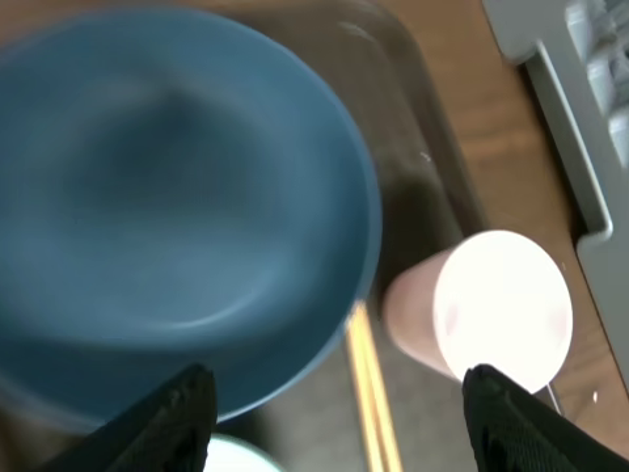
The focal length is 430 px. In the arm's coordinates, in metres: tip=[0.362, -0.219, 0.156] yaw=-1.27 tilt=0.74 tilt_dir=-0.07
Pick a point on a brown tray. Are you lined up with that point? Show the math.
Brown tray: pixel (345, 37)
Spot straight below the gripper: (254, 354)
Offset right in the picture ≈ 0.052 m
Offset up in the picture ≈ 0.212 m
Picture right, in the arm's axes = (cos(yaw), sin(yaw)) = (cos(-1.27), sin(-1.27)) = (0.296, -0.955)
Picture up, in the arm's axes = (-sin(yaw), cos(yaw)) = (0.955, 0.296)
Move = offset right * picture right + offset up * picture up = 0.052 * (0.296, -0.955) + 0.212 * (0.955, 0.296) = (0.218, 0.013) m
Goal = tip + move = (0.362, -0.219) + (0.218, 0.013) = (0.580, -0.206) m
Distance to move = sqrt(0.218^2 + 0.013^2) = 0.218 m
Lined up (within 0.02 m)? 0.218 >= 0.02, so no
